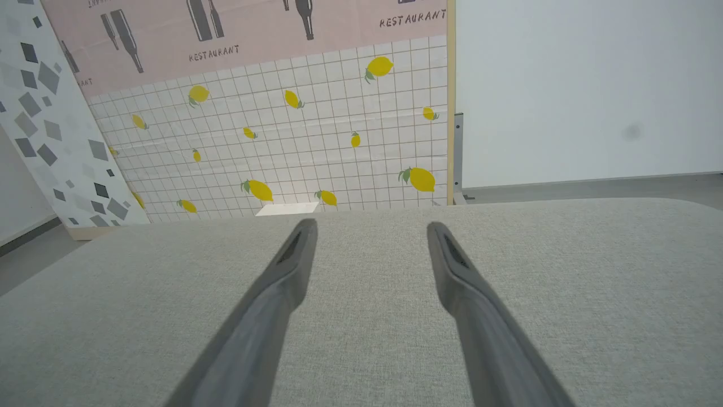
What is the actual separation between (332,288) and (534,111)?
880 mm

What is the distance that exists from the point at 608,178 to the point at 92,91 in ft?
5.653

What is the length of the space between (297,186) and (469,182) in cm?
59.6

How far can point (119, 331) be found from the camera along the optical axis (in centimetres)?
26.5

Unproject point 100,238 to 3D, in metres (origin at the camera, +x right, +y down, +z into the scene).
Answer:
(-0.468, 0.064, 0.483)

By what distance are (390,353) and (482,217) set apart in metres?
0.228

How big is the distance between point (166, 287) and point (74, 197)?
1.229 meters

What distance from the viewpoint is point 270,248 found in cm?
36.2

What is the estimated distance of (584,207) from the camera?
1.202 feet

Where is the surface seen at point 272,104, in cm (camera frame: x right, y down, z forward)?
(-25.6, -28.4, 80.5)

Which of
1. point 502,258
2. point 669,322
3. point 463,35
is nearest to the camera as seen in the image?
point 669,322

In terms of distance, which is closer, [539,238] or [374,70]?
[539,238]

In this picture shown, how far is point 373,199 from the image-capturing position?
892 mm

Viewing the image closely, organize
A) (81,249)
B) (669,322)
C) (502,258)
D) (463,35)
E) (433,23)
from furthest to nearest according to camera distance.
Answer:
(463,35), (433,23), (81,249), (502,258), (669,322)

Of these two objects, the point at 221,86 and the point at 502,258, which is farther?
the point at 221,86

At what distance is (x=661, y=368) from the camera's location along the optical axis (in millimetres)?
178

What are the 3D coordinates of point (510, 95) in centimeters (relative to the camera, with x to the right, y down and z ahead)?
(45.7, -32.5, 83.6)

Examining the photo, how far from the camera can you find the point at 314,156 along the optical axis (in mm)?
858

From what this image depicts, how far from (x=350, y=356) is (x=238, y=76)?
0.812 meters

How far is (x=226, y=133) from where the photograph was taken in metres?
0.868

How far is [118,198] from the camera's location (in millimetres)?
1056

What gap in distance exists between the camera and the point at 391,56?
69.9 cm

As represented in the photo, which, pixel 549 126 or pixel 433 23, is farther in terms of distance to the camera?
pixel 549 126
